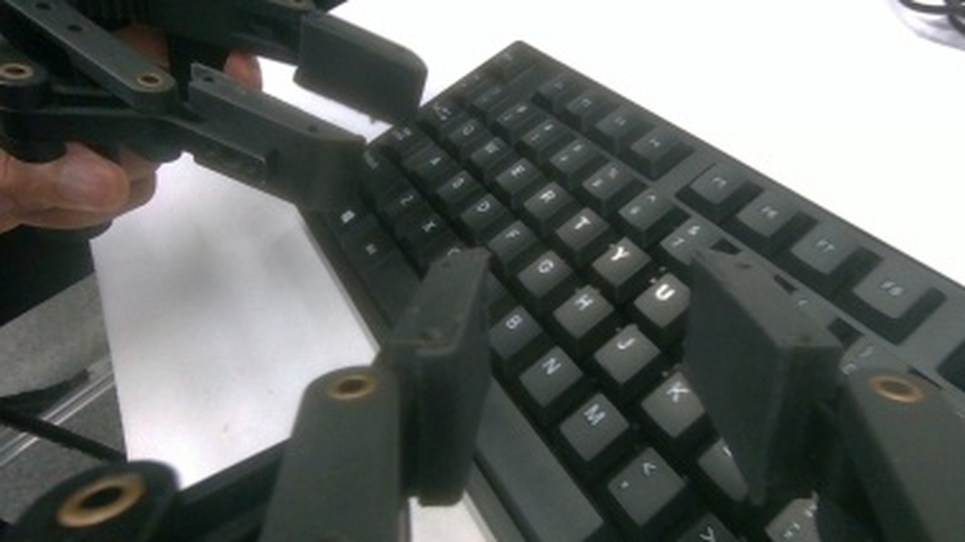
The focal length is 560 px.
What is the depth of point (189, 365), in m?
0.215
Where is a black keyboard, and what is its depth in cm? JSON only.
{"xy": [538, 171], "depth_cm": 19.9}
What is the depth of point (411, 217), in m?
0.205
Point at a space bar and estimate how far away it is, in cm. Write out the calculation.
Pixel: (561, 522)
Edges: (503, 502), (556, 463)
Span in the image = √((556 - 503)² + (502 - 463)²) = 66 px
Physical span ≈ 1.6 cm
Distance from the camera = focal length · physical span / span in the image = 560 · 1.6 / 66 = 13.6 cm
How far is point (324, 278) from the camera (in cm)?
22.5
